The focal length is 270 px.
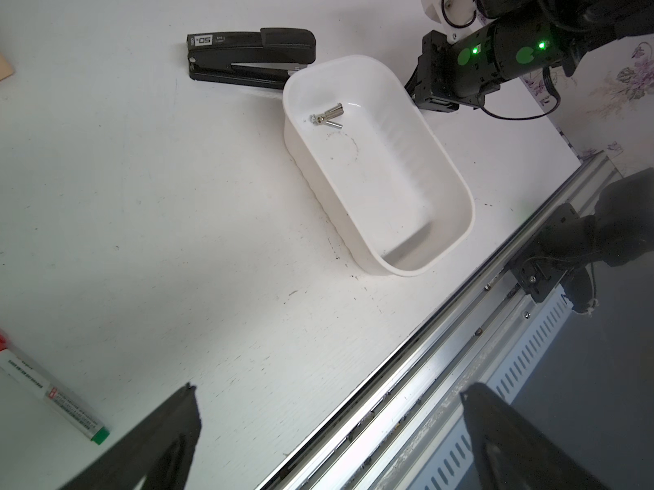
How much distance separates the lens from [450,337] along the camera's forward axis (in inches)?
13.45

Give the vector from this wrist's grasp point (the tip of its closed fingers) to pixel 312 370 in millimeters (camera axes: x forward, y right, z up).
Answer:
(191, -18, -72)

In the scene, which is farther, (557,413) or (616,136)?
(616,136)

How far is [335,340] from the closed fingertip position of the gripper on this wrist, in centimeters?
21.0

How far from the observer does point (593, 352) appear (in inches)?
15.93

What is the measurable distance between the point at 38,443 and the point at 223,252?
18.9 cm

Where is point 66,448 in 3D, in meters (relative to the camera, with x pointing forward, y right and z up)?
(0.220, -0.201, -0.147)

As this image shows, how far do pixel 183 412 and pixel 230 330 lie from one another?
0.639 ft

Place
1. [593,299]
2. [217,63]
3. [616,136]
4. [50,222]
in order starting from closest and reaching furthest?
1. [50,222]
2. [217,63]
3. [593,299]
4. [616,136]

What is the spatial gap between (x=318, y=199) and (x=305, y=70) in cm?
13.2

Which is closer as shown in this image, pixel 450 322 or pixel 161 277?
pixel 161 277

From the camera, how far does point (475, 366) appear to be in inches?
13.44

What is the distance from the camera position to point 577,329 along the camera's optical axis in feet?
1.334

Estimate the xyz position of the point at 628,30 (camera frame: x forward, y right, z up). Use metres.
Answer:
(0.196, 0.226, 0.150)

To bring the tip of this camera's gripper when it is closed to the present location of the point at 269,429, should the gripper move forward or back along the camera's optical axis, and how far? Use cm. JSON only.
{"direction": "forward", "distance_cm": 16.7}

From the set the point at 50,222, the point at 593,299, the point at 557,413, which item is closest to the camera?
the point at 50,222

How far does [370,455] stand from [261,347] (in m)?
0.152

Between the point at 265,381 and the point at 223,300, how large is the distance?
8.5 cm

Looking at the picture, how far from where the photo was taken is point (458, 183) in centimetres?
33.2

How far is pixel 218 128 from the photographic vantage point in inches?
12.71

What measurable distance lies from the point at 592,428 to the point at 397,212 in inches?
15.26

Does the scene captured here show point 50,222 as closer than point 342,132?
Yes

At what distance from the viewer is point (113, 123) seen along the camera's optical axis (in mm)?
291

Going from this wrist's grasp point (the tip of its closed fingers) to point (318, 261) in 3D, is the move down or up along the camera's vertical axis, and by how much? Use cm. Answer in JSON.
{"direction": "up", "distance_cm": 3.2}

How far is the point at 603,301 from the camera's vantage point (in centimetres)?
43.9

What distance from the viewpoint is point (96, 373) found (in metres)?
0.237

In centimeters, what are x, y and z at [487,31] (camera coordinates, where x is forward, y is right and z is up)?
(27.5, 16.5, 20.6)
